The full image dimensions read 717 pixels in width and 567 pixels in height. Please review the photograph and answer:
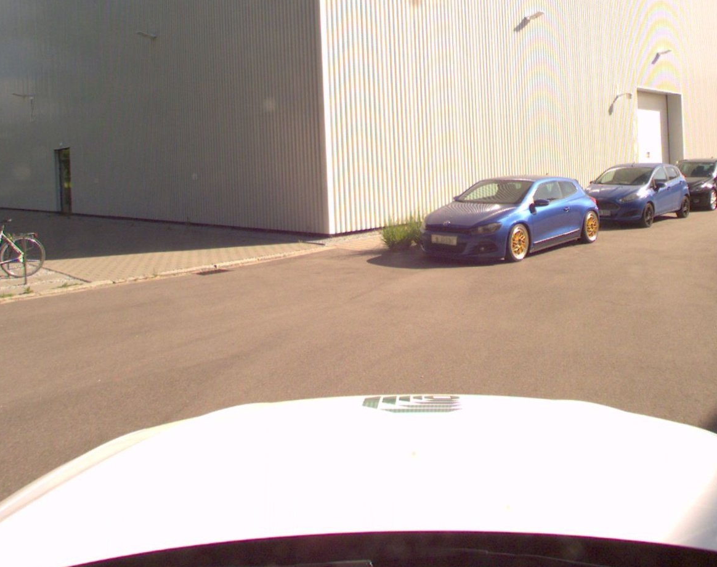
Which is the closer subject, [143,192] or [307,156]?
[307,156]

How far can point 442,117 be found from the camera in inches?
603

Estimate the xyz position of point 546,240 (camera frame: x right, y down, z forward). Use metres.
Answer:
(3.35, -0.74, 10.43)

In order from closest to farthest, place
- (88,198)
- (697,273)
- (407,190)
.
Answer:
(697,273), (407,190), (88,198)

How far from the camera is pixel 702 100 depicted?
2773 centimetres

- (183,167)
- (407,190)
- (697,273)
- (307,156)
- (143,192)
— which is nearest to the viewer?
(697,273)

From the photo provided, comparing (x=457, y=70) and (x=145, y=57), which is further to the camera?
(x=145, y=57)

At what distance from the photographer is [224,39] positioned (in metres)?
15.4

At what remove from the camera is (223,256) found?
11.9m

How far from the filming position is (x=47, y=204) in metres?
29.2

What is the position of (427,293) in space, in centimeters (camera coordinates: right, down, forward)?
(87, 11, 752)

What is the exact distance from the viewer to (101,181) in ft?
77.2

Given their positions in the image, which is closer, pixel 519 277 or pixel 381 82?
pixel 519 277

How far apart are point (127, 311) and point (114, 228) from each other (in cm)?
1324

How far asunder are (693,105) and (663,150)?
3154 mm

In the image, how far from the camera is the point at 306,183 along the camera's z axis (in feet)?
44.7

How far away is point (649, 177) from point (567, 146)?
629 centimetres

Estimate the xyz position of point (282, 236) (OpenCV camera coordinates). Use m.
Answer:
(-1.75, -1.12, 14.23)

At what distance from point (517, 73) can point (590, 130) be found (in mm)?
4800

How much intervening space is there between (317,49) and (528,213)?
601 centimetres

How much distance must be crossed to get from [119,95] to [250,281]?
14740mm

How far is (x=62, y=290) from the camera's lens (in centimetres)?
921

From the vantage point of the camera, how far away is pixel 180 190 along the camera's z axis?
1853cm
